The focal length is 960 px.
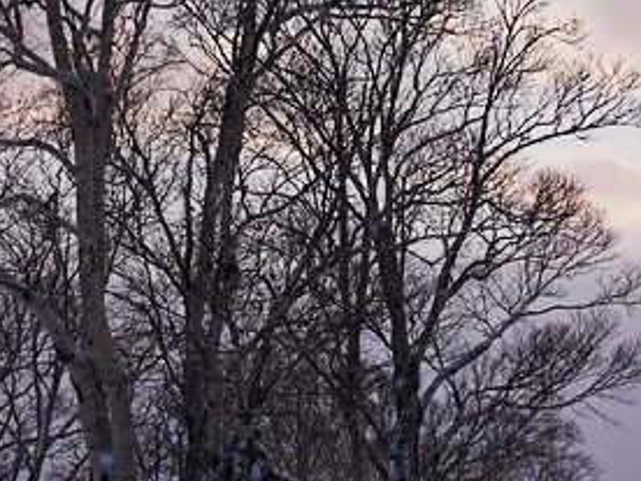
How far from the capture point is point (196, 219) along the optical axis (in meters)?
11.5

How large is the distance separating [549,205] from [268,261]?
3.62 m

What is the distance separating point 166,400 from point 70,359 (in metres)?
9.73

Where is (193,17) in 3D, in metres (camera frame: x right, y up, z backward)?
(-1.32, 2.33, -9.80)

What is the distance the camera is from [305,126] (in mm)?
12088

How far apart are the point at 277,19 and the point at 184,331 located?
11.6 ft

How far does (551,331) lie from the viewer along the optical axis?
17.6m

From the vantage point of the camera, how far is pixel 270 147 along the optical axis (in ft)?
39.7

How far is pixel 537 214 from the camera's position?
465 inches

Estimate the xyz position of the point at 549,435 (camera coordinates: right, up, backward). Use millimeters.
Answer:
(5735, -4838, -24662)

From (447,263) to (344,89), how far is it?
101 inches

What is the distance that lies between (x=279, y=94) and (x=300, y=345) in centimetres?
291

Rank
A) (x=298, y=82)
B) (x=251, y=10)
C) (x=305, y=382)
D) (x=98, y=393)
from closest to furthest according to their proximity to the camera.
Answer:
1. (x=98, y=393)
2. (x=251, y=10)
3. (x=298, y=82)
4. (x=305, y=382)

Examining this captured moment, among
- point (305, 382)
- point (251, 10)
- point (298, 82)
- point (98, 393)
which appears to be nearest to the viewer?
point (98, 393)

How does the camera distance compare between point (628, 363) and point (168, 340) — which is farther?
point (628, 363)

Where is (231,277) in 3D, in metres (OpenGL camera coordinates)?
(-0.98, -0.39, -10.50)

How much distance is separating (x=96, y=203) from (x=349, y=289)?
5237mm

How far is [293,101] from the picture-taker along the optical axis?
446 inches

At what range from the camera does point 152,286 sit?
480 inches

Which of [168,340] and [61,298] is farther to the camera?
[61,298]

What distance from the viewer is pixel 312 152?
477 inches

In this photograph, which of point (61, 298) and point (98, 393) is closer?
point (98, 393)

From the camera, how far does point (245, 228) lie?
10631mm
